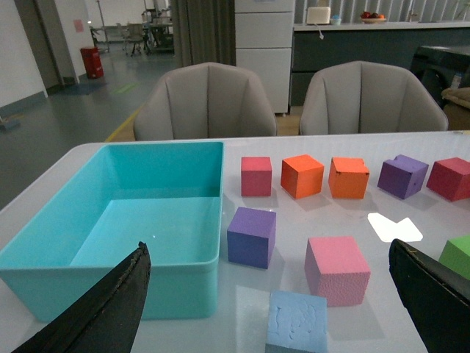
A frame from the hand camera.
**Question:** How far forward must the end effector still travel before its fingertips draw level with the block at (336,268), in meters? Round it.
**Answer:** In the pointing direction, the distance still to close between the jaws and the block at (336,268) is 0.17m.

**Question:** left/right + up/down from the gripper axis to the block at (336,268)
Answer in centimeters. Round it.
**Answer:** To center the block at (336,268) on the tool axis, the gripper moves 11cm to the right and 19cm down.

